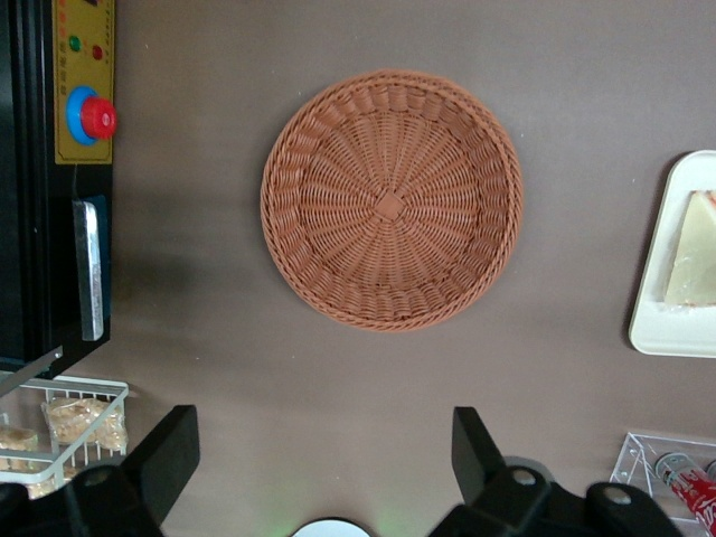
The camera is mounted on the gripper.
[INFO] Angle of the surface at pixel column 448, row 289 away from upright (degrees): 31
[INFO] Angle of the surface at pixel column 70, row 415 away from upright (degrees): 77
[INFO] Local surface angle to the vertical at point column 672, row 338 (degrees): 89
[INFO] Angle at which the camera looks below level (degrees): 74
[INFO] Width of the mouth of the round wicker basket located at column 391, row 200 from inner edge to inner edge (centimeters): 27.4
